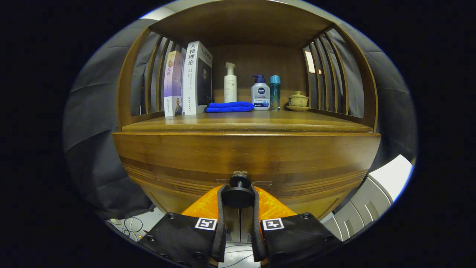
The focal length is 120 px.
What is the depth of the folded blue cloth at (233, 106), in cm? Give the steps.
Physical size ≈ 13.2 cm
Opposite edges: (206, 108), (254, 106)
Size in pixels = √((254 - 206)² + (108 - 106)²) = 48 px
Depth = focal length · physical size / size in pixels = 120 · 13.2 / 48 = 33.0 cm
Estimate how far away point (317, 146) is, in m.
0.145
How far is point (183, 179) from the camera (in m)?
0.175
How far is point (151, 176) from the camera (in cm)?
18.1
